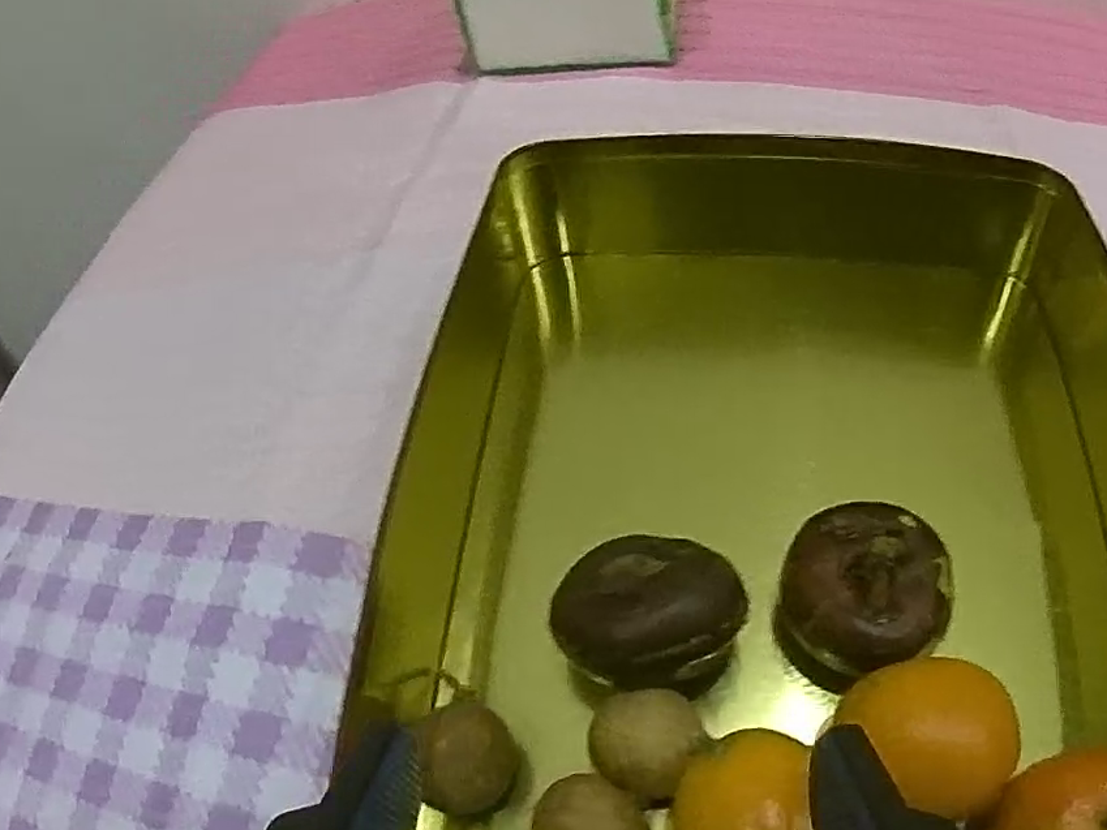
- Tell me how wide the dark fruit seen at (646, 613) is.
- About 0.042 meters.
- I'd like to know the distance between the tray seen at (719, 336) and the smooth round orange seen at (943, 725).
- It comes to 0.136 meters.
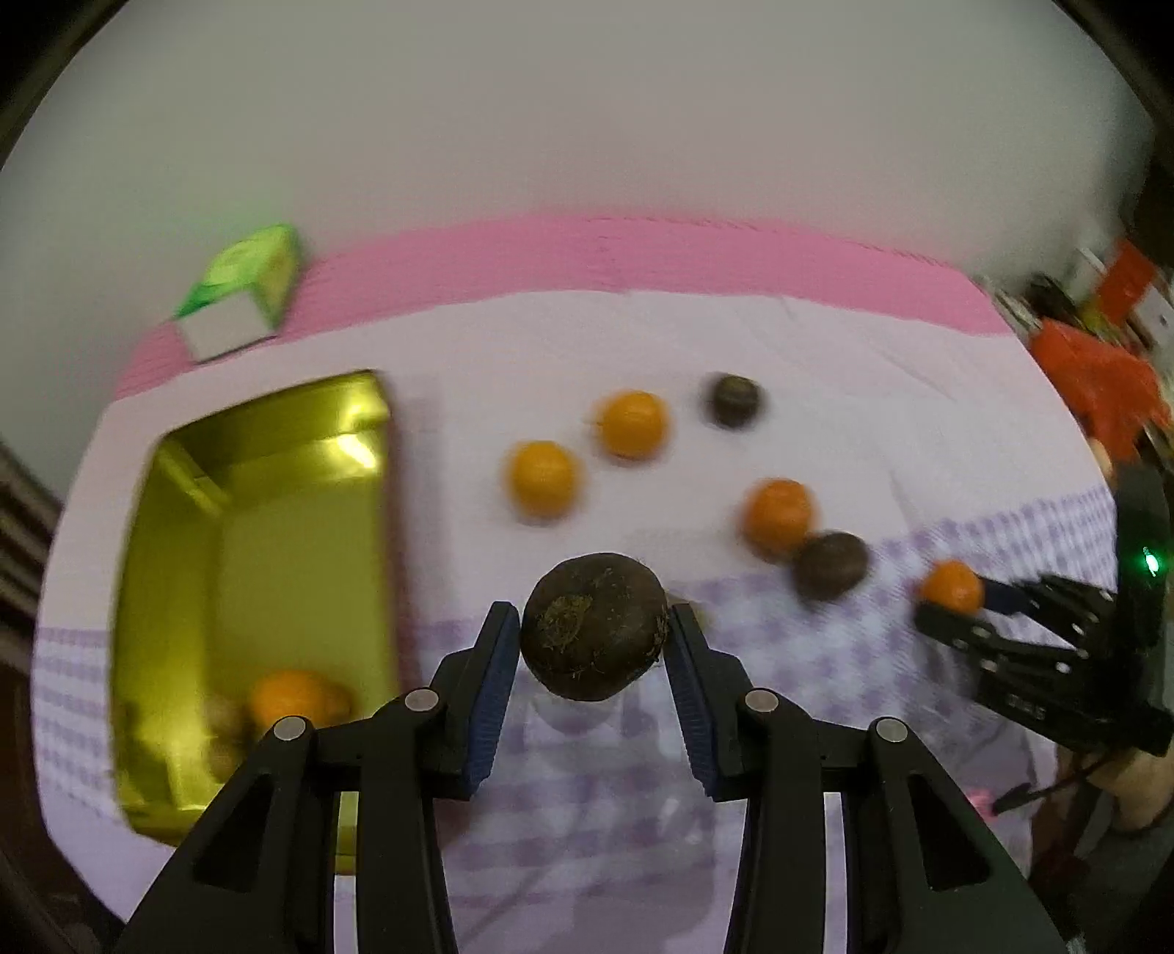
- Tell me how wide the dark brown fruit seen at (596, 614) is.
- About 0.041 meters.
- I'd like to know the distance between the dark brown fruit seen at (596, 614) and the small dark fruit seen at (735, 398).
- It comes to 0.192 meters.
